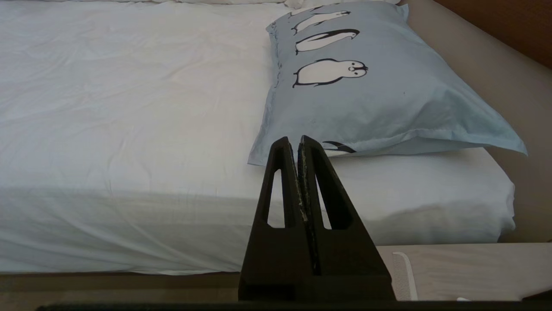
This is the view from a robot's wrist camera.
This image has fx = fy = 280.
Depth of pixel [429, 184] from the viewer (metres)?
0.485
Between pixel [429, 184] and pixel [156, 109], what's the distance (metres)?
0.552
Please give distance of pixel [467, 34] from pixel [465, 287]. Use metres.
0.638
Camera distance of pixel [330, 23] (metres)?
0.572
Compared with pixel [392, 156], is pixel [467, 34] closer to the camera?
No
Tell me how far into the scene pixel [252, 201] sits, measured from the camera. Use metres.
0.457
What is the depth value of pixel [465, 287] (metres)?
0.404
